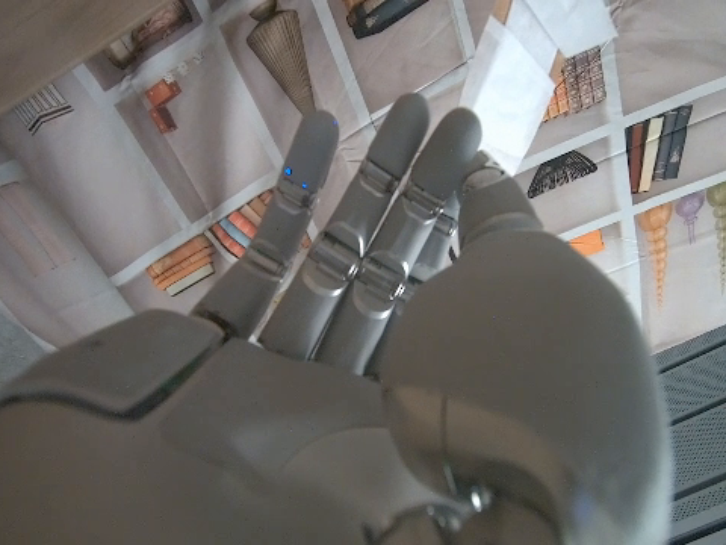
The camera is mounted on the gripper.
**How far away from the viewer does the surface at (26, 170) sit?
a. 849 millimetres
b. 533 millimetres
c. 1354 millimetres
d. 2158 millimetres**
b

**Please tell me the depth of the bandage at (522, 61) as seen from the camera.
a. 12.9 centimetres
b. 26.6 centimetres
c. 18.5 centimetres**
a

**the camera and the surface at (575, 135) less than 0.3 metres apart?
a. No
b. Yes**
a

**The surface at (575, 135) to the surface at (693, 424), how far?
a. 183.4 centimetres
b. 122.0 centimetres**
b

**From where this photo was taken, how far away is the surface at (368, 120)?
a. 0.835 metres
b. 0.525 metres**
b

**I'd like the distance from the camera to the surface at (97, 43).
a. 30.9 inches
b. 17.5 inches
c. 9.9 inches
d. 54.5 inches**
b

